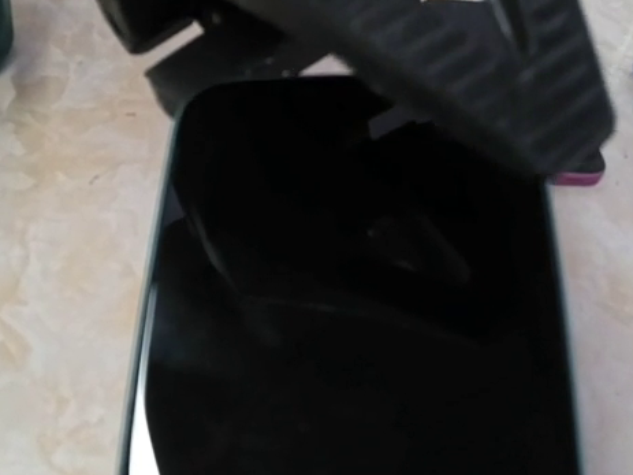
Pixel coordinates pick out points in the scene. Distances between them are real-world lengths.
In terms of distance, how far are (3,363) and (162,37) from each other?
140 mm

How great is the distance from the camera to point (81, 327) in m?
0.239

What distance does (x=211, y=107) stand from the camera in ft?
0.444

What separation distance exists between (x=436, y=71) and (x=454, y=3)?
1.132 feet

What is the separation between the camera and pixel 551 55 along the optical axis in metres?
0.086

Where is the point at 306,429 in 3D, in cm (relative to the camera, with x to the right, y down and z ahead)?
(-0.1, 2.9, 10.3)

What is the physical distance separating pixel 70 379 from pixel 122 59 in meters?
0.184

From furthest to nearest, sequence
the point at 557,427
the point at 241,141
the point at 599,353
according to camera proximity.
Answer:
1. the point at 599,353
2. the point at 241,141
3. the point at 557,427

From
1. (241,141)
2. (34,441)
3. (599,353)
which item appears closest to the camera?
(241,141)

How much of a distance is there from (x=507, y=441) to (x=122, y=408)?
0.153m

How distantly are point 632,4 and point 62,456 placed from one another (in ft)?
1.513

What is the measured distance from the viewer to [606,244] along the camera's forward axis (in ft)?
0.972

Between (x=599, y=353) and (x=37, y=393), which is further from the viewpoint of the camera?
(x=599, y=353)

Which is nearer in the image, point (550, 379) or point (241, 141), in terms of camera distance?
point (550, 379)

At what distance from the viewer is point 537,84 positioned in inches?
3.36

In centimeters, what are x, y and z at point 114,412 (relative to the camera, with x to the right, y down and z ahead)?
(-6.6, 5.7, 21.9)

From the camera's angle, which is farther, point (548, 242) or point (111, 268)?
point (111, 268)

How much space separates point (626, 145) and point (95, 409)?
287 mm

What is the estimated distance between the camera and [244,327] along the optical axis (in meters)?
0.112

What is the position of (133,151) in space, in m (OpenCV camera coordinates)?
(-0.081, -0.038, 0.301)

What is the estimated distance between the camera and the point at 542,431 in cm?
10.2

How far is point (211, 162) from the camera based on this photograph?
12.9cm

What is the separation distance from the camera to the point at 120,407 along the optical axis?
0.724 feet
